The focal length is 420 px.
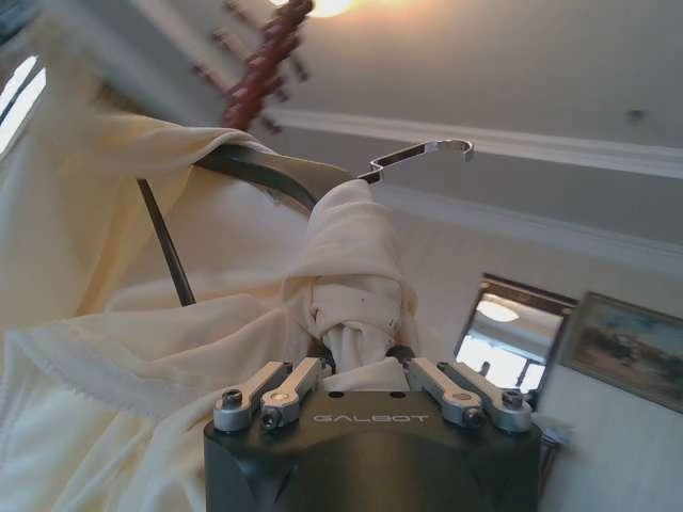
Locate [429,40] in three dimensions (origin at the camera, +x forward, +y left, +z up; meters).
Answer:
(2.369, -0.528, 1.255)

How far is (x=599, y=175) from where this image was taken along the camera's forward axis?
2633mm

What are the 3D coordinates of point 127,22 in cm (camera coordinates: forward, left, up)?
(353.2, 179.1, 202.4)

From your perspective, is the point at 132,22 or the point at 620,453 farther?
the point at 132,22

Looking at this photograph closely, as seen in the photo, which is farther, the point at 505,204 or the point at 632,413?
the point at 505,204

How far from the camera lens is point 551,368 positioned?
3.13 metres

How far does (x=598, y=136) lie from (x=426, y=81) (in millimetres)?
1100

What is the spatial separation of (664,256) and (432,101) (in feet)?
6.77

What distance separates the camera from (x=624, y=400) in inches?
113.39

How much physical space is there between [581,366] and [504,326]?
600mm

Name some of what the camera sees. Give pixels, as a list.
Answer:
- hanger [267,171]
- shirt [359,309]

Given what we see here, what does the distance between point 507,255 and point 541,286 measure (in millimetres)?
388

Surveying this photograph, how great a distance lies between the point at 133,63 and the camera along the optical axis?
4.11 metres

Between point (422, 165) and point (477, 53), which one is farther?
point (422, 165)

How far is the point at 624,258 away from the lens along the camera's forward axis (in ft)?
10.42

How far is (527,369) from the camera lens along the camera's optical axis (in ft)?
10.51

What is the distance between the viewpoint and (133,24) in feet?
11.49

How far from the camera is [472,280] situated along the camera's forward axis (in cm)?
368.8
